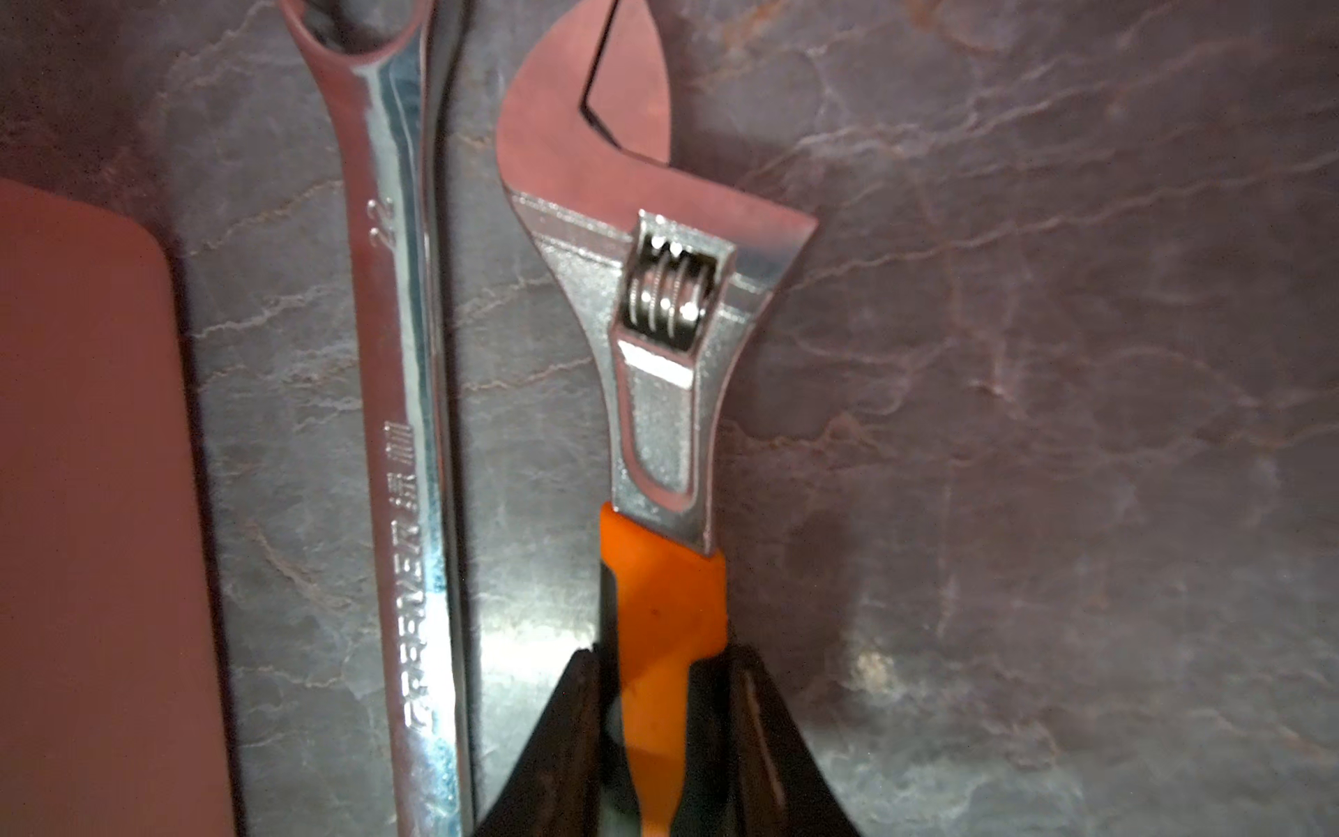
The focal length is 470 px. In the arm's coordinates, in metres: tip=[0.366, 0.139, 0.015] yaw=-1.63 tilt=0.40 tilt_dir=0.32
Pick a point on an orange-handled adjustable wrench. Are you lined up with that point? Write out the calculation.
Orange-handled adjustable wrench: pixel (651, 327)
Spot straight below the gripper: (664, 679)
Error right in the image ≈ -0.003 m
Error up in the image ≈ 0.065 m
Image right, in the arm's axes = (cos(yaw), sin(yaw)) = (cos(-1.63), sin(-1.63)) = (-0.059, -0.998)
Image up, in the arm's axes = (-sin(yaw), cos(yaw)) = (0.998, -0.059)
Move = error right * image right + error up * image up = -0.003 * (-0.059, -0.998) + 0.065 * (0.998, -0.059) = (0.065, -0.001) m
New position = tip + move = (0.366, 0.139) + (0.065, -0.001) = (0.431, 0.138) m
Distance to move = sqrt(0.065^2 + (-0.001)^2) = 0.065 m
Lined up (within 0.02 m)? 0.065 >= 0.02, so no
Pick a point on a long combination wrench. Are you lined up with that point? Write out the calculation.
Long combination wrench: pixel (402, 361)
Spot straight below the gripper: (664, 679)
Error right in the image ≈ -0.058 m
Error up in the image ≈ 0.059 m
Image right, in the arm's axes = (cos(yaw), sin(yaw)) = (cos(-1.63), sin(-1.63)) = (-0.059, -0.998)
Image up, in the arm's axes = (-sin(yaw), cos(yaw)) = (0.998, -0.059)
Move = error right * image right + error up * image up = -0.058 * (-0.059, -0.998) + 0.059 * (0.998, -0.059) = (0.062, 0.054) m
New position = tip + move = (0.366, 0.139) + (0.062, 0.054) = (0.428, 0.193) m
Distance to move = sqrt(0.062^2 + 0.054^2) = 0.082 m
Lined up (within 0.02 m)? 0.082 >= 0.02, so no
